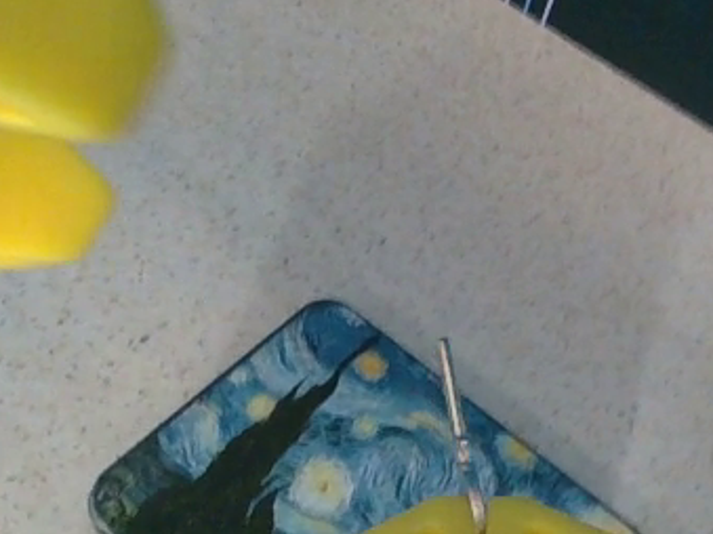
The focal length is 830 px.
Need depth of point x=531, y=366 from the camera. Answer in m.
0.442 m
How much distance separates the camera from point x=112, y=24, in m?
0.084 m
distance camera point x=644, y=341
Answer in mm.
460 mm
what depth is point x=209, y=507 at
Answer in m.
0.302 m
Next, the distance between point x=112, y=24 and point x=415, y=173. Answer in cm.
44.5 cm
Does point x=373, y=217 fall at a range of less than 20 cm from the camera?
no
